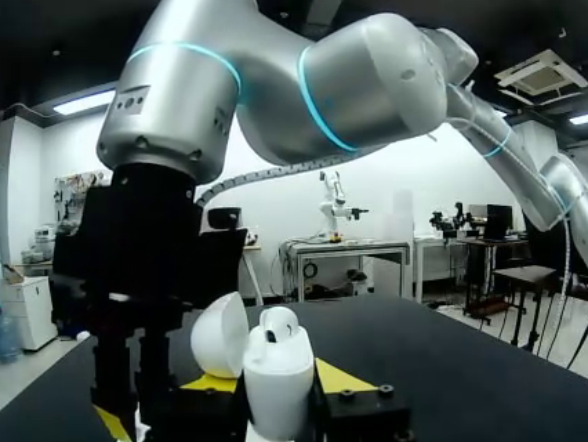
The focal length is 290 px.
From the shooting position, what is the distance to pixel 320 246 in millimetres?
2287

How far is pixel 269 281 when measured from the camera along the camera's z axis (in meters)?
3.06

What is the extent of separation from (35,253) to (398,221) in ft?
13.07

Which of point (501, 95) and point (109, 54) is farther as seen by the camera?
point (501, 95)

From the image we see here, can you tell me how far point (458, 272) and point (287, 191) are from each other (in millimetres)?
2477

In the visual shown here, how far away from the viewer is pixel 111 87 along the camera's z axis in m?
2.44

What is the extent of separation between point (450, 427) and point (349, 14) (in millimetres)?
3451

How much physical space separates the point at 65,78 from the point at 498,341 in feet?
13.77

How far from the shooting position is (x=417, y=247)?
2821 mm

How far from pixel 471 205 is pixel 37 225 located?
5.73 meters

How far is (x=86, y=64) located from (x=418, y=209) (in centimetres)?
437.0

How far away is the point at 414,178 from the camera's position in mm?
3356

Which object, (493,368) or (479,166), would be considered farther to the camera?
(479,166)

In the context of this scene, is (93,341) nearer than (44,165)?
Yes

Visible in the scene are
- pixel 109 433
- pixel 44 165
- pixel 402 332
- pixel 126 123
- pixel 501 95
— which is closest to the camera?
pixel 126 123

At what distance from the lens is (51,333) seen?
1.86 m

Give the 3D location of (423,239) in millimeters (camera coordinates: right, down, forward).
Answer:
(1322, 166, 2780)

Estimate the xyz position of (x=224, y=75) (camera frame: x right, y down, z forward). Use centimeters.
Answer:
(-4.7, -10.2, 18.0)

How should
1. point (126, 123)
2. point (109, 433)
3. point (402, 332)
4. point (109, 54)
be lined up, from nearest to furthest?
point (126, 123)
point (109, 433)
point (402, 332)
point (109, 54)

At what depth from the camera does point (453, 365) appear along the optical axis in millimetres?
303

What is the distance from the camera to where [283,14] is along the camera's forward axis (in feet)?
8.48

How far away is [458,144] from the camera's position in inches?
138.05

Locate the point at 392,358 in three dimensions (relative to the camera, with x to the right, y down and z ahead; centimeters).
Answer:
(13.7, 18.3, 34.8)
